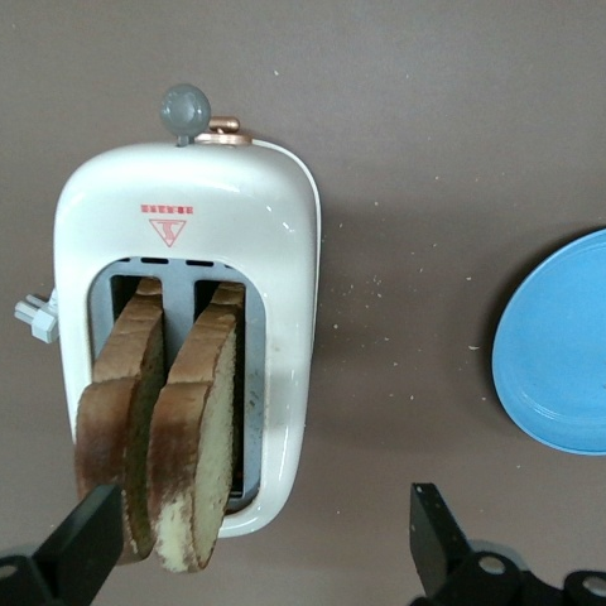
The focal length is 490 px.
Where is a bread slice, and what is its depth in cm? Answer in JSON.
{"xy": [191, 422], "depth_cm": 18.6}
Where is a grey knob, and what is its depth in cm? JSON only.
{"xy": [186, 106], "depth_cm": 22.3}
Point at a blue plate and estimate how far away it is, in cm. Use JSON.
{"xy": [595, 347], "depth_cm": 40.4}
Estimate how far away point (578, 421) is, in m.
0.423
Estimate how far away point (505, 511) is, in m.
0.467
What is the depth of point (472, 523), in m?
0.473
